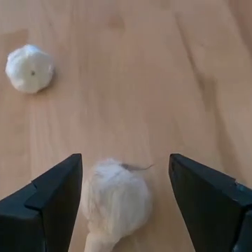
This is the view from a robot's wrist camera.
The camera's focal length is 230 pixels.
Find the offset of the whitish garlic bulb at (115, 200) from the fingertip point, expressed in the gripper frame. I need it in m. Answer in JSON. Positive means right and up and forward.
Answer: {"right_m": -0.005, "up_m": -0.020, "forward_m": 0.002}
